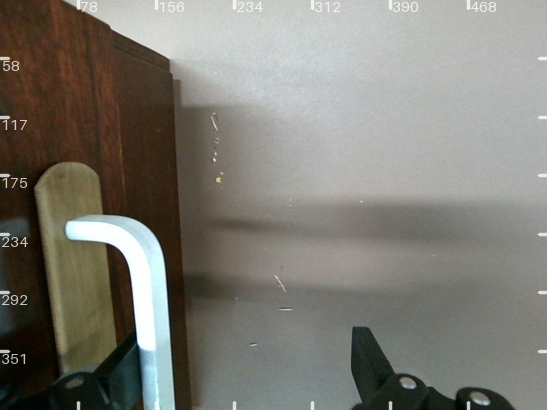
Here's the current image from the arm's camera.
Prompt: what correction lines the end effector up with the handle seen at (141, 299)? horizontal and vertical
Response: Shift 40 mm left and 32 mm up.

